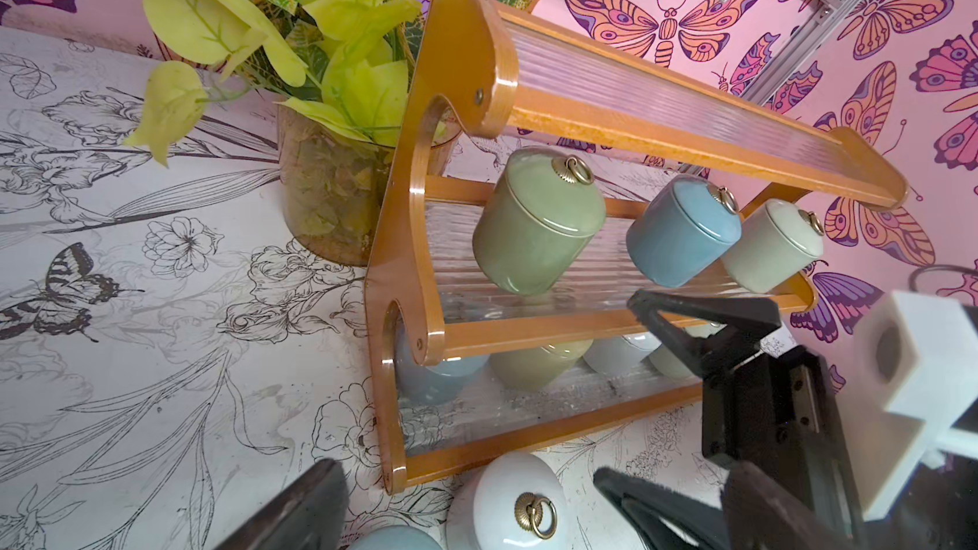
From where the picture was taken, the white canister @ (511, 524) is about 26cm away.
The pale blue canister @ (689, 223) sits 27cm from the gripper's fingertips.
In the wrist camera view, aligning the jaws with the white canister @ (511, 524) takes a move of 2cm to the left and 18cm down.
